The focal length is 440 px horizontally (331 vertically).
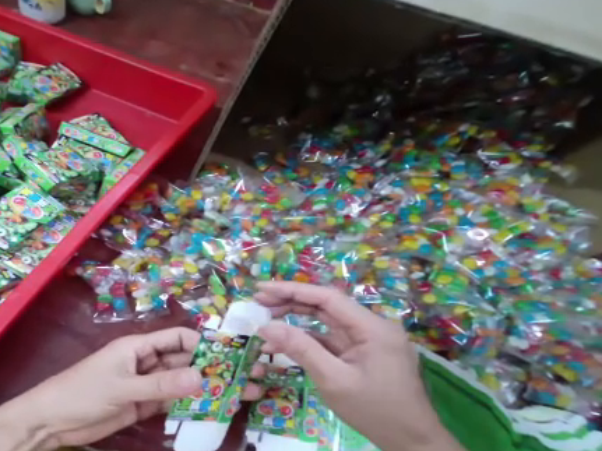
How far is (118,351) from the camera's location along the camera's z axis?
26.8 cm

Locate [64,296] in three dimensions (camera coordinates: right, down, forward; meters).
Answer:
(-0.223, 0.090, 0.371)

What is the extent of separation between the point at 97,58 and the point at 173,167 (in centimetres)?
24.3

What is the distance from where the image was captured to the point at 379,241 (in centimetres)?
51.4

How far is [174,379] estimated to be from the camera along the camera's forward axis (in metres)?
0.244

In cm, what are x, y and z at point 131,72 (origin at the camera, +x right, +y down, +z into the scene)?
(-22.9, -27.7, 58.5)

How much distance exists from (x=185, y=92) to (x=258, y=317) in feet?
1.507

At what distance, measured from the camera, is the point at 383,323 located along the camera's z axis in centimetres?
28.6

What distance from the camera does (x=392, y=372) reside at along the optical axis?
0.275 metres

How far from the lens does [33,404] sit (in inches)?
8.90

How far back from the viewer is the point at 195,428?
0.265 m

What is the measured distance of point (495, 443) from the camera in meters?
0.416

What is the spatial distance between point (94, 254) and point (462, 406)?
385 mm

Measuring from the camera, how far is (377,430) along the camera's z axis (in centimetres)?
26.5

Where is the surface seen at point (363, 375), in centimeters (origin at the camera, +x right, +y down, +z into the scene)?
(3.3, 11.7, 27.0)
